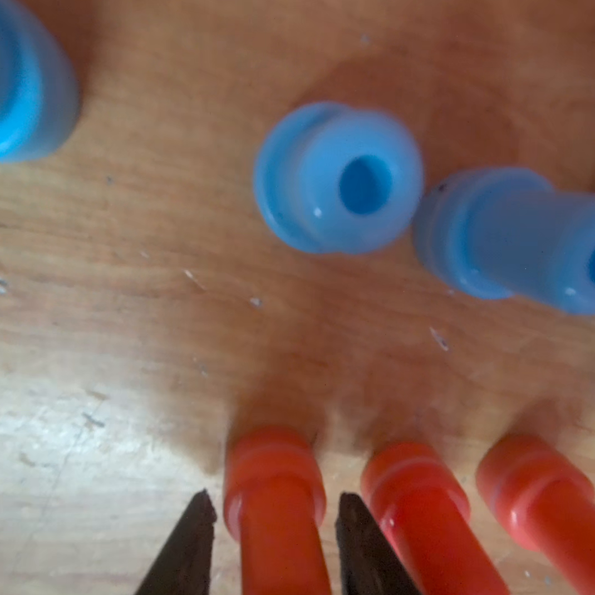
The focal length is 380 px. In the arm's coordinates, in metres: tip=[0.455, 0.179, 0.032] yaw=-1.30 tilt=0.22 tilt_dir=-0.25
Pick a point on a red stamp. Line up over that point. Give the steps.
Red stamp: at (283, 556)
Going straight down, the gripper lands at: (279, 518)
Offset right in the image: about -0.002 m
Offset up in the image: about 0.009 m (measured parallel to the ground, though from here the point appears below the landing spot)
Image right, in the arm's axes = (cos(yaw), sin(yaw)) = (cos(-1.30), sin(-1.30)) = (0.267, -0.964)
Image up, in the arm's axes = (-sin(yaw), cos(yaw)) = (0.964, 0.267)
Move = offset right * image right + offset up * image up = -0.002 * (0.267, -0.964) + 0.009 * (0.964, 0.267) = (0.008, 0.004) m
New position = tip + move = (0.455, 0.179) + (0.008, 0.004) = (0.463, 0.183) m
Length of the move = sqrt(0.008^2 + 0.004^2) = 0.009 m
Lined up before the move (within 0.02 m)? 0.009 < 0.02, so yes
